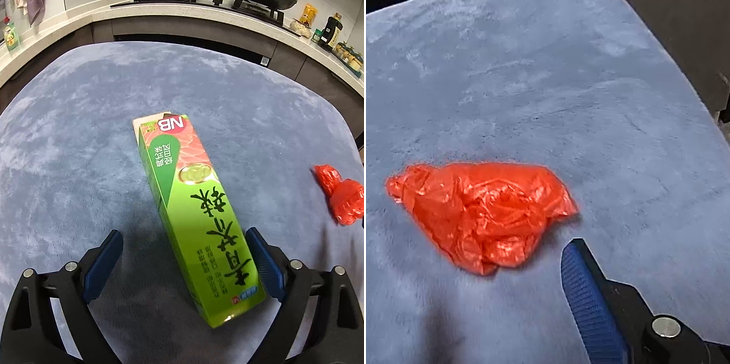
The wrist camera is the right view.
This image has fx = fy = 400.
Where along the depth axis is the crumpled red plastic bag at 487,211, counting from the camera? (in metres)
0.153 m

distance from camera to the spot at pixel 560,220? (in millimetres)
188 mm

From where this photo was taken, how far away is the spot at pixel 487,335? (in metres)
0.159 m

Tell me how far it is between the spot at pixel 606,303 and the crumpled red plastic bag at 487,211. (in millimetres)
75 mm

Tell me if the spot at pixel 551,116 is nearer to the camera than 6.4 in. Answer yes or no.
no

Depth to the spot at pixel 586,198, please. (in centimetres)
19.4 cm

